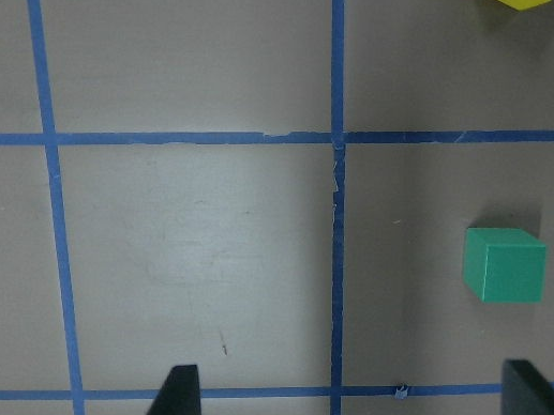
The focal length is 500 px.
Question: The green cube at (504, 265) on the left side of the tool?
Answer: No

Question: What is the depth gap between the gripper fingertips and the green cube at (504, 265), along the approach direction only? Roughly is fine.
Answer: 23 centimeters

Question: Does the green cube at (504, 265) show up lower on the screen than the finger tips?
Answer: No

